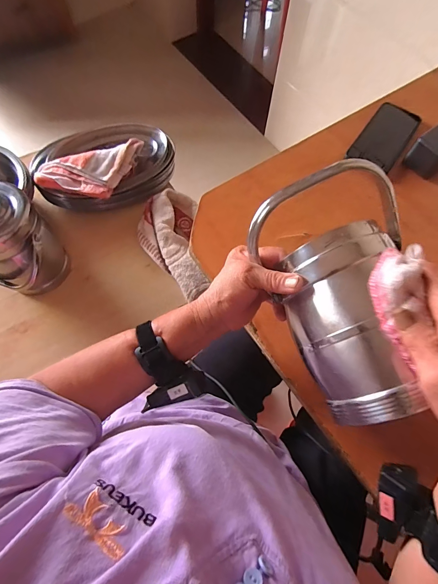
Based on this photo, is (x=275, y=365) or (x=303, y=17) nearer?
(x=275, y=365)

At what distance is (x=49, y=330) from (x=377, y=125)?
2.421 feet

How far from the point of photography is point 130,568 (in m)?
0.161

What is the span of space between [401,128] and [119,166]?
559 mm

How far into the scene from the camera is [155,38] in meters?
1.622

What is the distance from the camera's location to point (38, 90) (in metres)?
1.581

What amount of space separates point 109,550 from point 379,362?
0.276m

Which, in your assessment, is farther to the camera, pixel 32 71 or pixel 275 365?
pixel 32 71

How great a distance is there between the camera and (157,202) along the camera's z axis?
29.15 inches

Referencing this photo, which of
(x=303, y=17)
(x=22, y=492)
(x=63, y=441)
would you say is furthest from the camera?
(x=303, y=17)

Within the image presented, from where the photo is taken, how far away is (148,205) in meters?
0.753

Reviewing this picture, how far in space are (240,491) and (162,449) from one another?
7.4cm

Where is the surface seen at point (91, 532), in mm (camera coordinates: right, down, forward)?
(-74, 140, 174)

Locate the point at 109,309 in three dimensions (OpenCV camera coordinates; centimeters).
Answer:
(-23.7, 4.1, 68.3)

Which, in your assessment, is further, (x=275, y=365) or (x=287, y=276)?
(x=275, y=365)

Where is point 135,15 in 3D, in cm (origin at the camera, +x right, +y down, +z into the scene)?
(-40.3, -132.0, 160.9)

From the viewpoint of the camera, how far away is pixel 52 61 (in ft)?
5.291

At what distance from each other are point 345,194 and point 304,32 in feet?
2.920

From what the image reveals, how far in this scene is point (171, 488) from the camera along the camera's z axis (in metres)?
0.226

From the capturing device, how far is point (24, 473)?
19.4cm

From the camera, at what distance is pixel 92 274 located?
71.4 centimetres

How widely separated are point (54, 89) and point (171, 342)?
70.02 inches

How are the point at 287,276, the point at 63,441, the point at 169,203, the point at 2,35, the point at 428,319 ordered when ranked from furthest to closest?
the point at 2,35
the point at 169,203
the point at 287,276
the point at 428,319
the point at 63,441
